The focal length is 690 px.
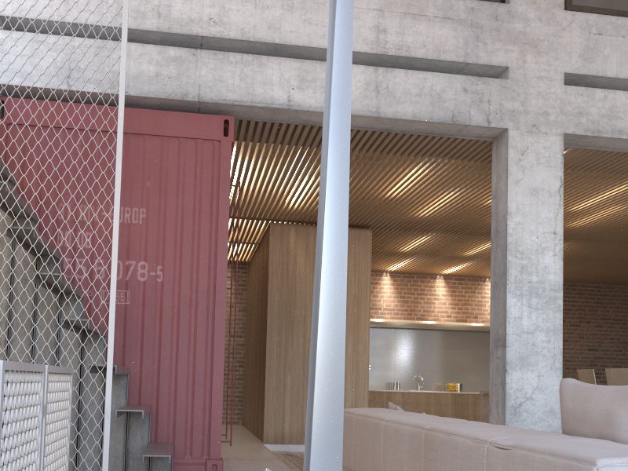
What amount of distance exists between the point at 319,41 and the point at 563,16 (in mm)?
2282

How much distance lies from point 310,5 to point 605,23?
2736 millimetres

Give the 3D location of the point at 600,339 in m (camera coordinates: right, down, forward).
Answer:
(6.12, 2.22, 14.72)

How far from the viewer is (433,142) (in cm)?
675

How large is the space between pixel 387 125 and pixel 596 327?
34.2 ft

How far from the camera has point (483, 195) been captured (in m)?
8.46

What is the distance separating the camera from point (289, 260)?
9760mm

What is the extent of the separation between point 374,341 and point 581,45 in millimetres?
7802

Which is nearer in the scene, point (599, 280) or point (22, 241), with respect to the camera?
point (22, 241)

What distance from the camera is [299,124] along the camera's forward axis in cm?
636

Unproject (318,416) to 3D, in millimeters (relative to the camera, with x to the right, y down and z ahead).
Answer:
(12, 475, 1770)

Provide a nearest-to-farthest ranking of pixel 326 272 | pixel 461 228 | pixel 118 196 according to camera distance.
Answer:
pixel 326 272 → pixel 118 196 → pixel 461 228

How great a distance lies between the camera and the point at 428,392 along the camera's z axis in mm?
12700

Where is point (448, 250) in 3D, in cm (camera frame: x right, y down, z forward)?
(227, 26, 1177)

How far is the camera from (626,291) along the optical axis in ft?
49.3

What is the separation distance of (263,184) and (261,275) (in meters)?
2.98

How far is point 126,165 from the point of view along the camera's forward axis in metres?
5.81

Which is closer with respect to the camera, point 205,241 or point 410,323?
point 205,241

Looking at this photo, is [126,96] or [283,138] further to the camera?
[283,138]

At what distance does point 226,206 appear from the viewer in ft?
19.2

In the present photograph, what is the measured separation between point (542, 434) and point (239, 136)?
4846mm

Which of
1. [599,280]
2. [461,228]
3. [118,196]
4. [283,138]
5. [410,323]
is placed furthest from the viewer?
[599,280]

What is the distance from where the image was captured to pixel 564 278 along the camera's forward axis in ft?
47.0
